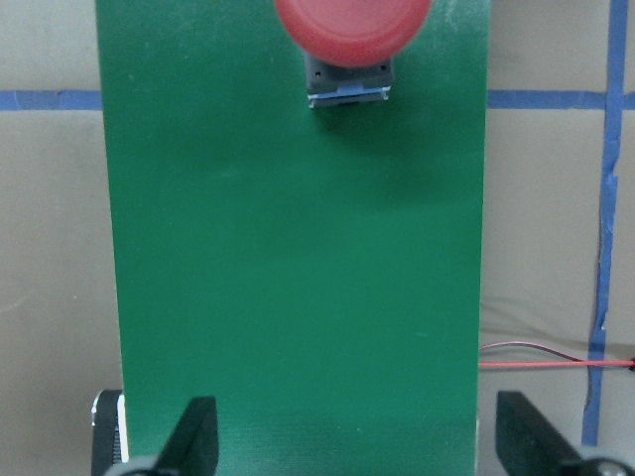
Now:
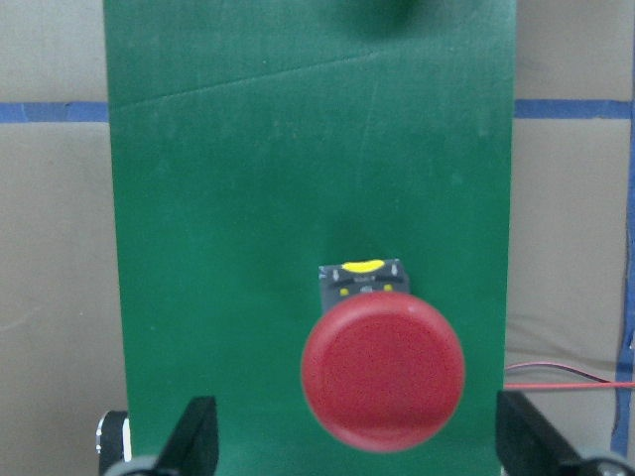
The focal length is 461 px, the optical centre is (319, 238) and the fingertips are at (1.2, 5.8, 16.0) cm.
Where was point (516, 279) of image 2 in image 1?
[492, 263]
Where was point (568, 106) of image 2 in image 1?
[544, 97]
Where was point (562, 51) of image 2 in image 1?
[538, 43]
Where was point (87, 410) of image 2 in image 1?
[82, 391]
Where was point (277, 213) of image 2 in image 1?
[266, 197]
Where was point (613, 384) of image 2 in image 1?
[586, 363]
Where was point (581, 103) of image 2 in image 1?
[558, 94]
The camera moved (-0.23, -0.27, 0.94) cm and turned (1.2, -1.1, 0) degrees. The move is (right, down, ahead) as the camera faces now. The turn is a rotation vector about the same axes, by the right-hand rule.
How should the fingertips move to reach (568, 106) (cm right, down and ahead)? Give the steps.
Same point in image 1: (544, 97)
Lens distortion: small
Corrected for the turn = (544, 97) rotated by (-1.2, 1.1, 0) degrees = (554, 106)
Shift in x = 554 - 568 = -14 px
Pixels from centre = 554 - 319 = 235 px
Depth = (focal length * move right - pixels from centre * move ahead) / shift = (461 * (-0.23) - 235 * 0.94) / (-14) = (-106.03 - 220.9) / (-14) = -326.93 / (-14) = 23.4 cm
Right of the camera = (x - centre x) * depth / focal length = (568 - 319) * 23.4 / 461 = 12.6 cm
Down from the camera = (y - centre y) * depth / focal length = (106 - 238) * 23.4 / 461 = -6.7 cm
From the fingertips = (right, down, depth) - fingertips = (12.6, -6.7, 23.4) - (1.2, 5.8, 16.0) = (11.4, -12.5, 7.4) cm
Is that point where the fingertips would close? no
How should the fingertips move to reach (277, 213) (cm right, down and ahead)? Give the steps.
Same point in image 1: (266, 197)
Lens distortion: small
Corrected for the turn = (266, 197) rotated by (-1.2, 1.1, 0) degrees = (275, 207)
Shift in y = 207 - 213 = -6 px, too small to triangulate
Depth by eye ~ 17.5 cm
Right of the camera = (x - centre x) * depth / focal length = (277 - 319) * 17.5 / 461 = -1.6 cm
Down from the camera = (y - centre y) * depth / focal length = (213 - 238) * 17.5 / 461 = -0.9 cm
From the fingertips = (right, down, depth) - fingertips = (-1.6, -0.9, 17.5) - (1.2, 5.8, 16.0) = (-2.8, -6.7, 1.5) cm
Is that point where the fingertips would close? no
